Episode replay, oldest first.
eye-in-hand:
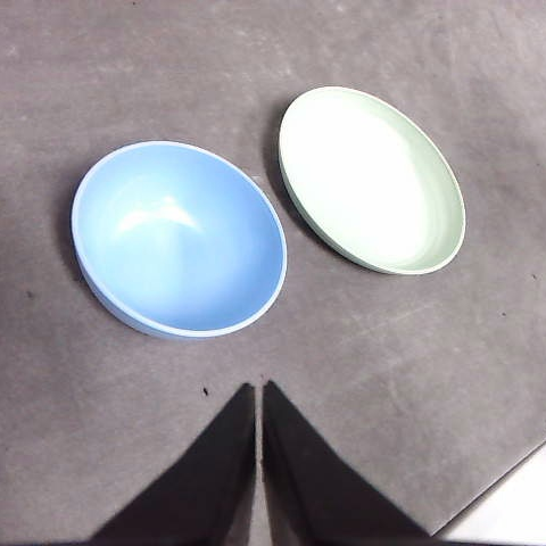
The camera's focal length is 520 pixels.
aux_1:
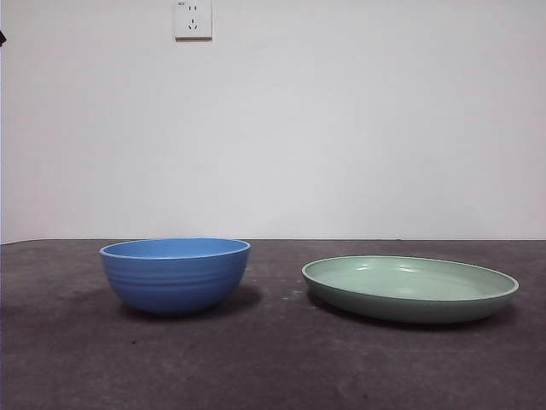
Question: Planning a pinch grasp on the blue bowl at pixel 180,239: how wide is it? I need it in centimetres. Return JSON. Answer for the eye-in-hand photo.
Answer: {"value_cm": 13.9}

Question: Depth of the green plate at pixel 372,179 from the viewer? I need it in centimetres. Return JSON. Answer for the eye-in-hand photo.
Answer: {"value_cm": 50.1}

